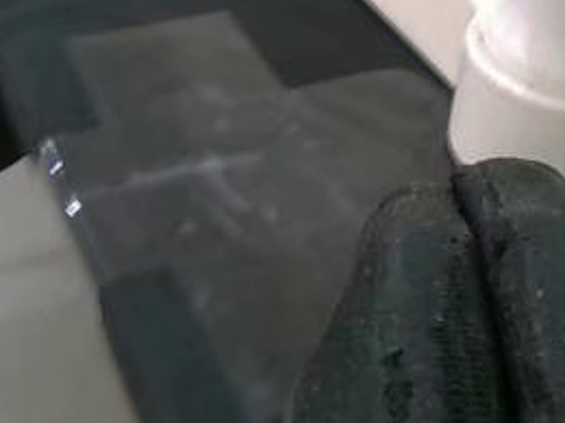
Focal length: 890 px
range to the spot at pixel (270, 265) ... 21.7 cm.
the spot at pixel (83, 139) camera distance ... 24.7 cm.
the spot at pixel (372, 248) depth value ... 8.1 cm.
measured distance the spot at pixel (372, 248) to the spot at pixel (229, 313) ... 12.7 cm.
